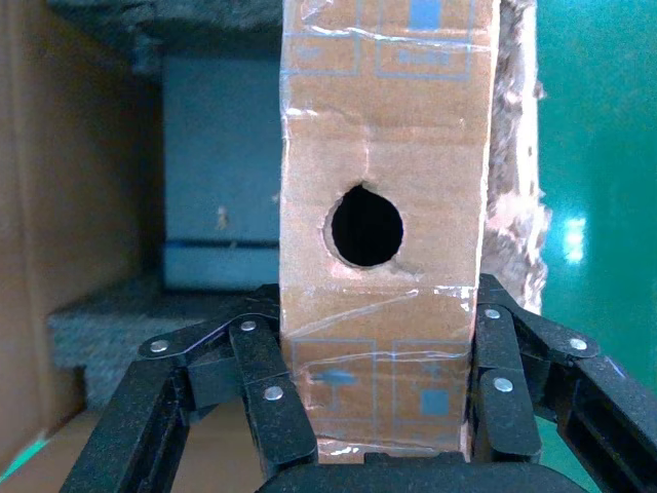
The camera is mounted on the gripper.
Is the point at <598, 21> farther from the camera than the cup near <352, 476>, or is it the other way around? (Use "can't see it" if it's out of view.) can't see it
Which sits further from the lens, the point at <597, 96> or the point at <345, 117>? The point at <597, 96>.
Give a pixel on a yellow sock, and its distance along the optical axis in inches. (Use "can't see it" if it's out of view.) can't see it
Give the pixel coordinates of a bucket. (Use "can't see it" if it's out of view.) can't see it
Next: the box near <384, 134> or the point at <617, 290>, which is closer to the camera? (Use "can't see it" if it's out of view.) The box near <384, 134>.
